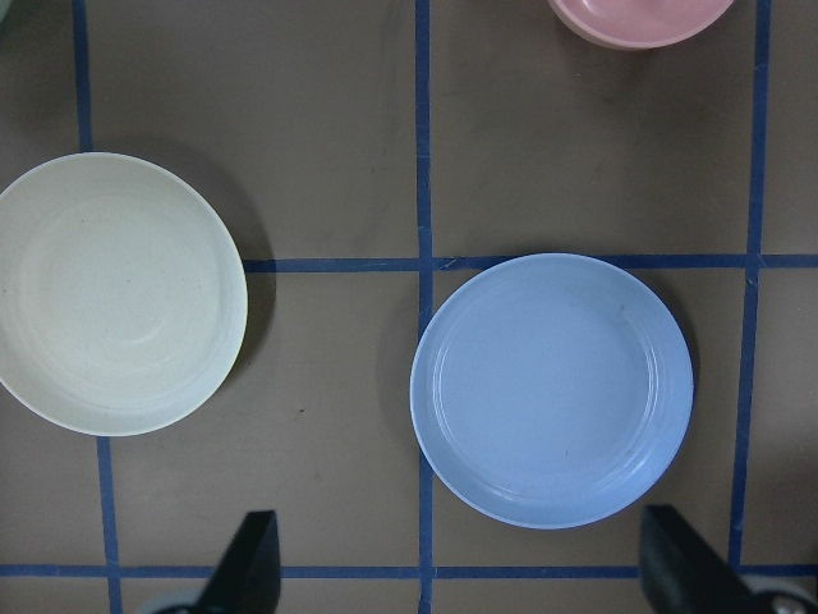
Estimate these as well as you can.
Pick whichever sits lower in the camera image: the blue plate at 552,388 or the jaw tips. The jaw tips.
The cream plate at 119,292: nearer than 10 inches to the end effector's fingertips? No.
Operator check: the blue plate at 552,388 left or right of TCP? Right.
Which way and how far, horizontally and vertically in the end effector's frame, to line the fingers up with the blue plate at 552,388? Right 3.7 inches / down 1.2 inches.
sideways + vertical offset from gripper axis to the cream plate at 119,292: Left 9.1 inches / up 1.7 inches.
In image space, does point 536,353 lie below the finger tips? No.
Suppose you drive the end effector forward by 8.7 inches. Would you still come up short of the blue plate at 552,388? Yes.
